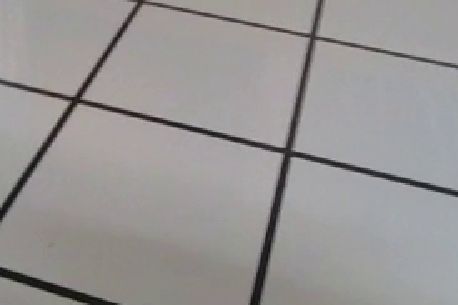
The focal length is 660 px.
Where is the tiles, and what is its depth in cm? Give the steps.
Location: (154, 219)
Edges: (32, 181), (261, 248)
Size in the image = sqrt((261 - 32)^2 + (248 - 181)^2) = 239 px
Physical size: about 9.5 cm
Distance = focal length * physical size / size in the image = 660 * 9.5 / 239 = 26.2 cm
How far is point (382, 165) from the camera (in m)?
0.286
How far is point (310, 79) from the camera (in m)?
0.336
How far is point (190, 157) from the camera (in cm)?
28.6
